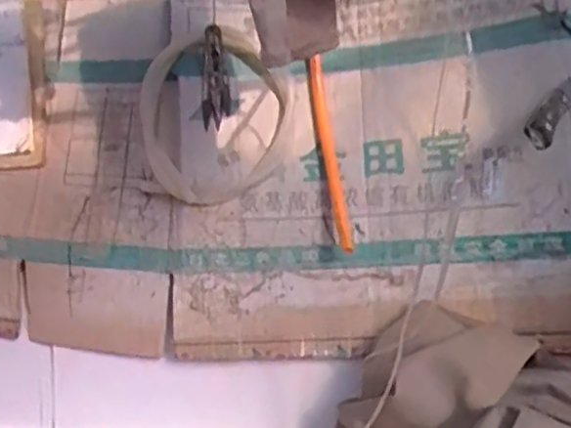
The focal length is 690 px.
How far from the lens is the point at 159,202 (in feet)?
2.603

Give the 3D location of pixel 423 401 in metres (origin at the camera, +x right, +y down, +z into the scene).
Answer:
(0.125, 0.170, 0.632)

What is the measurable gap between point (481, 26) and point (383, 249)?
10.44 inches

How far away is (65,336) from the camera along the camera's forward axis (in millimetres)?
813

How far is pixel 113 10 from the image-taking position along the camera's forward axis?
0.836 metres

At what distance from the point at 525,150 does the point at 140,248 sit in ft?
1.431

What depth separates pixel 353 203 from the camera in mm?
772

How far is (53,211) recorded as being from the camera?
0.843 metres

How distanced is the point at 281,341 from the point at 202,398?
0.113m

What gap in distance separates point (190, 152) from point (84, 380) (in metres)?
0.298

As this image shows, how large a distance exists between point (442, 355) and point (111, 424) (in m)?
0.403

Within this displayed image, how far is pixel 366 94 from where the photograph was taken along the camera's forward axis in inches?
31.31

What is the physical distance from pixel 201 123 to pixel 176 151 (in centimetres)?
4.4

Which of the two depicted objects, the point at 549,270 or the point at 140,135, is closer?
the point at 549,270

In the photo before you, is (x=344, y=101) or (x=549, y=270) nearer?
(x=549, y=270)

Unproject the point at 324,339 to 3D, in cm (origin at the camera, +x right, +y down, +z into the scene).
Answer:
(4.2, 13.8, 76.0)

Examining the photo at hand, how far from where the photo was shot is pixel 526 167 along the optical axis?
0.729 meters

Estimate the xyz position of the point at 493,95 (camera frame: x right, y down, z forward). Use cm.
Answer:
(22.1, -12.7, 74.7)

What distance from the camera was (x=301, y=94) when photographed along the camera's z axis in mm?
795

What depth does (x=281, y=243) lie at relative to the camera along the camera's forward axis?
77.8cm
